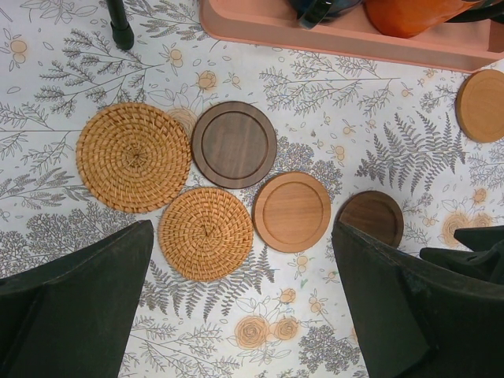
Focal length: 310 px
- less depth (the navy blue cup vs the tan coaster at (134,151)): navy blue cup
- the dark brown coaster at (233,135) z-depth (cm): 31.8
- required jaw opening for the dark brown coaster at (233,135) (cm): 8.7
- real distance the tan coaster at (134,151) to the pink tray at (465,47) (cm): 39.1
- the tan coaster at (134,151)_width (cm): 10.6
